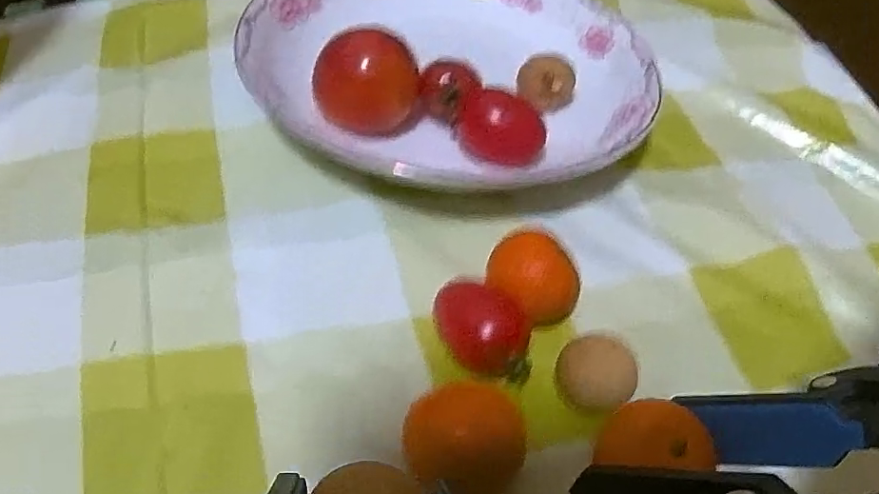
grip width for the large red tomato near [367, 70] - 41 millimeters.
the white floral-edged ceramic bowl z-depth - 340 millimeters.
